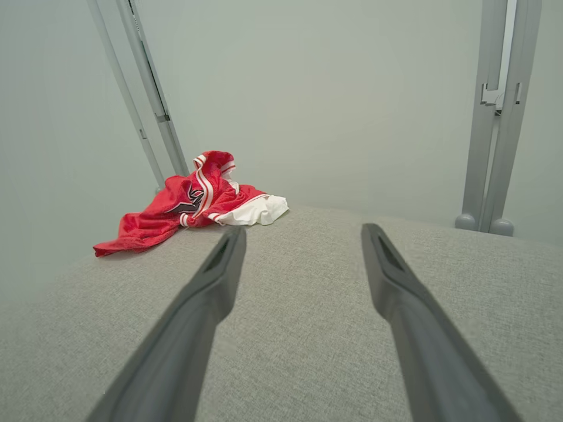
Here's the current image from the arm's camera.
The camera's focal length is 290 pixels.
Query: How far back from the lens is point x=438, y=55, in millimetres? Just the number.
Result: 512
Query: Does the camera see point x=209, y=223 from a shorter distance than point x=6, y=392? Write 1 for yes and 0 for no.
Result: 0
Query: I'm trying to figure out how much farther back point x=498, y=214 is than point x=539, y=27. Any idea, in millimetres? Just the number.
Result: 157
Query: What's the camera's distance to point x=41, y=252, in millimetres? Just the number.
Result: 843
